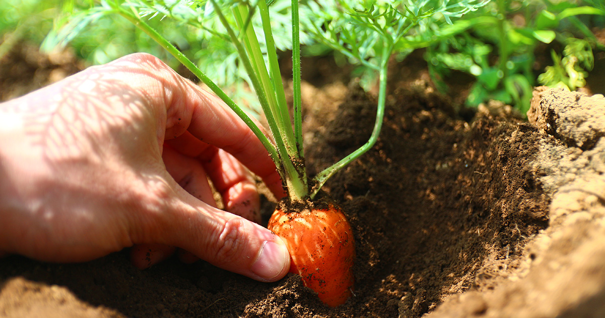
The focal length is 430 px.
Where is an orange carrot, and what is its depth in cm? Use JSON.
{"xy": [319, 249], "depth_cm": 18.9}
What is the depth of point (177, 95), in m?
0.186
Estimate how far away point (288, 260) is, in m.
0.185
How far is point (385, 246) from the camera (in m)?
0.208
